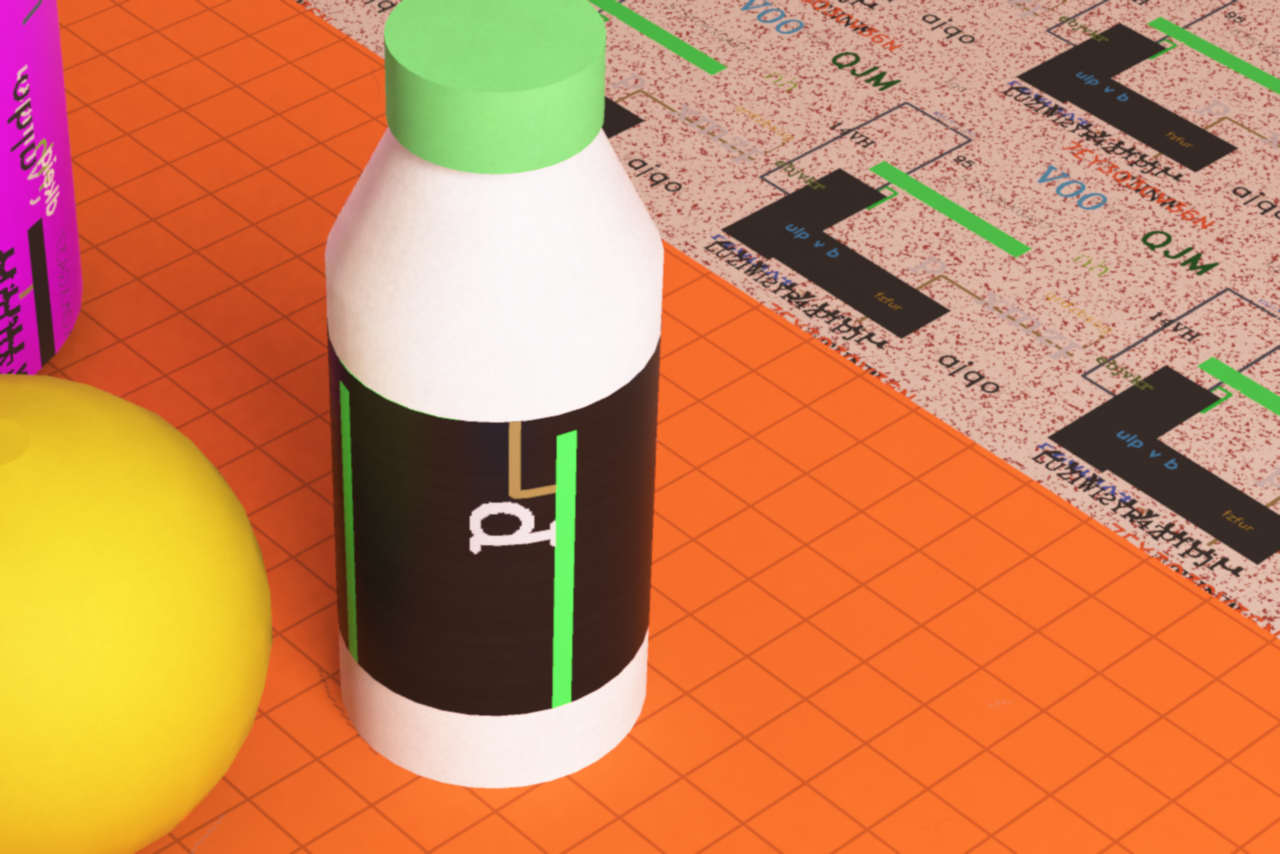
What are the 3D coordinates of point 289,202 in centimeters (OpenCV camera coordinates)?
(-6.6, -4.2, 63.0)

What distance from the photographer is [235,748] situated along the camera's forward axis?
481 millimetres

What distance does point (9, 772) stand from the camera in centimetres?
45.3

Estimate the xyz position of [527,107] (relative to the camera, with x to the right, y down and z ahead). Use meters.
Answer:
(-0.015, -0.042, 0.446)

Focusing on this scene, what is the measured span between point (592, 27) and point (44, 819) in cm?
13.1

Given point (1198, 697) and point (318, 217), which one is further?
point (318, 217)

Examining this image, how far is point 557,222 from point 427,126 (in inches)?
0.88

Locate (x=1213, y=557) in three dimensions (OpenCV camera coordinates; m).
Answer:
(0.280, 0.064, 1.642)

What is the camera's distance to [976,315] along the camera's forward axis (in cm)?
179.2

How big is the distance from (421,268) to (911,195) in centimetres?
143.6

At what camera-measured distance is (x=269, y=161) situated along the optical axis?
640mm

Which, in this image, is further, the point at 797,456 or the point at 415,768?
the point at 797,456

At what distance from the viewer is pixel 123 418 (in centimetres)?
47.5

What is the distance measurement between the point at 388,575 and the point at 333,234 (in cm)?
5.1

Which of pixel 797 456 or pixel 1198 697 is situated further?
pixel 797 456

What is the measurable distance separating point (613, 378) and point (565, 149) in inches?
1.41

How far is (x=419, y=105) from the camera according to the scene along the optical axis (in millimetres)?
449

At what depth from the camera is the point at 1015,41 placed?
200.9cm

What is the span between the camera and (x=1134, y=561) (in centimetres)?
55.6

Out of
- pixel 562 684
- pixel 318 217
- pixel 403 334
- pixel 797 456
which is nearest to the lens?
pixel 403 334

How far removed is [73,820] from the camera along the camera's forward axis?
0.460m

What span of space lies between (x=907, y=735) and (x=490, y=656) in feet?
0.233

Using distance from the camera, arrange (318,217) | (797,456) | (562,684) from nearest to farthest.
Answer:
1. (562,684)
2. (797,456)
3. (318,217)
